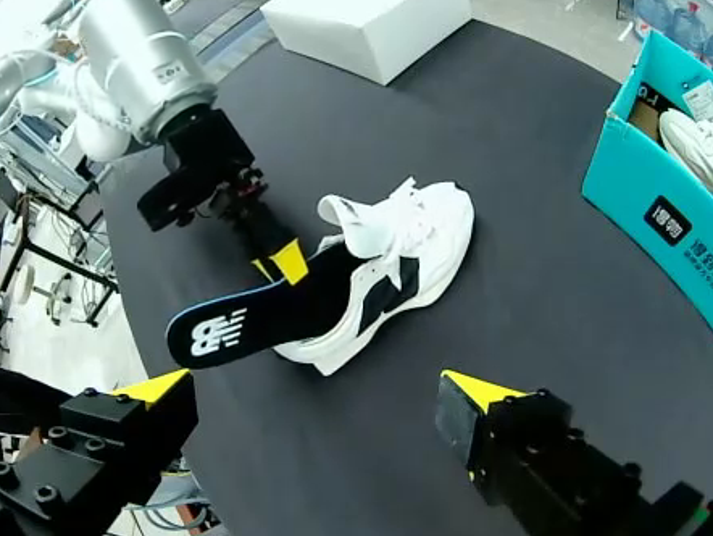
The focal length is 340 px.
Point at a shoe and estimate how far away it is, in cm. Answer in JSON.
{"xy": [410, 239], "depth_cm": 35.1}
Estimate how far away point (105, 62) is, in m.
0.25
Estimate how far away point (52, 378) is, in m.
1.96
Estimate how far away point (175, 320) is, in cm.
28.7
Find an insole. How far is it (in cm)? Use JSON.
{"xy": [220, 331], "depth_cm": 30.5}
